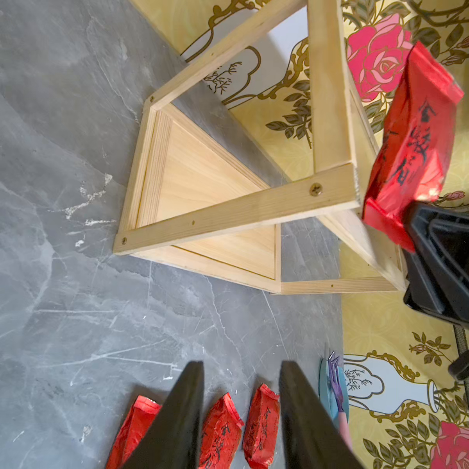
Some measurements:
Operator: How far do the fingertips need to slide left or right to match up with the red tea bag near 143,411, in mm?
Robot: left 90 mm
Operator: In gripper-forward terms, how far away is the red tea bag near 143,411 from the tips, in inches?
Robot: approximately 3.4 in
